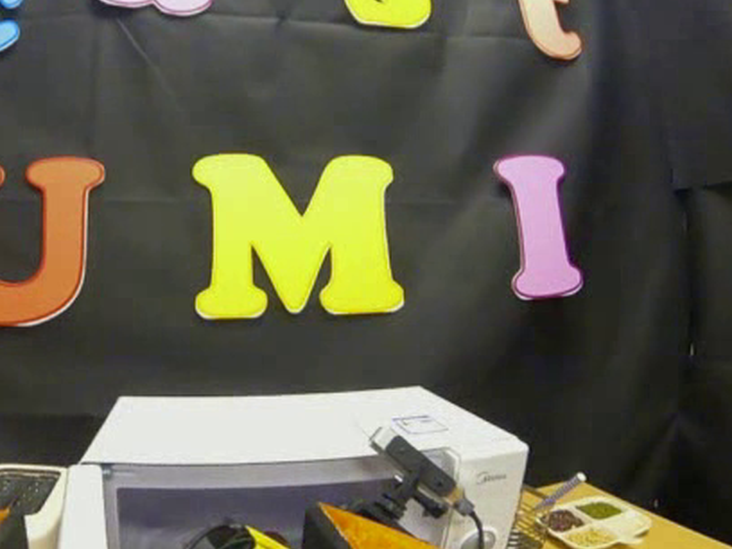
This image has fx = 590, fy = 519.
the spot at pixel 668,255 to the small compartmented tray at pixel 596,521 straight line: 67.3 centimeters.
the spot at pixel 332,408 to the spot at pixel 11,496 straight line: 37.6 centimeters.
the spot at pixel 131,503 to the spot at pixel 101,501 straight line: 8.9 centimeters.
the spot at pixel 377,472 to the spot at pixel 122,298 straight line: 54.3 centimeters.
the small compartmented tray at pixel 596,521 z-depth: 72.9 centimeters.
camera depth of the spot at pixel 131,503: 42.5 centimeters.
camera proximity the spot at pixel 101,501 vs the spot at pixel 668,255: The spot at pixel 101,501.
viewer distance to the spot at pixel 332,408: 66.0 centimeters.
